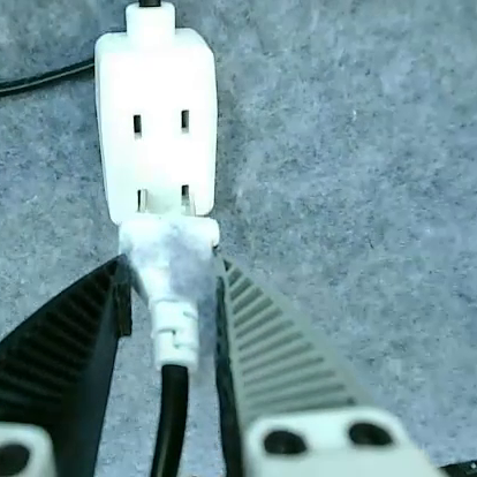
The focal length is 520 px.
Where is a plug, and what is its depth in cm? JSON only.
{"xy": [154, 68], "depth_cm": 13.1}
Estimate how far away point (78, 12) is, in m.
0.14
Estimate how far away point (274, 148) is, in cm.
15.7
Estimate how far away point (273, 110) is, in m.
0.15
